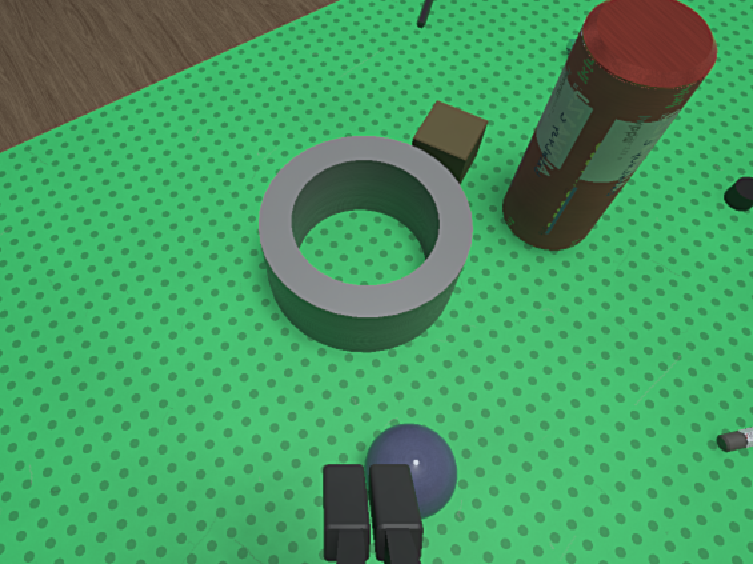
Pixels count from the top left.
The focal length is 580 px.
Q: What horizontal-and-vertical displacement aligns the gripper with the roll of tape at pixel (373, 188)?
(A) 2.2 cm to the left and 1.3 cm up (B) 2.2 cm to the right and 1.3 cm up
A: (B)
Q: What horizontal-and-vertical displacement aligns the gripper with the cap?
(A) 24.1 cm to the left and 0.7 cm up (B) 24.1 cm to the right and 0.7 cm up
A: (B)
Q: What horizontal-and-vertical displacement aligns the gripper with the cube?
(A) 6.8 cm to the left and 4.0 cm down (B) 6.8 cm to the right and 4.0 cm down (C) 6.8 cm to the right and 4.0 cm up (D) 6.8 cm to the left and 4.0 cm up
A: (C)
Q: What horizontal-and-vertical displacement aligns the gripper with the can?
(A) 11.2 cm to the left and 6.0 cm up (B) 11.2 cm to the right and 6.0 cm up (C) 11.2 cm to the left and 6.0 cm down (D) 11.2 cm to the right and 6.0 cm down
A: (B)
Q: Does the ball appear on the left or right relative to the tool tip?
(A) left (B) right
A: (B)
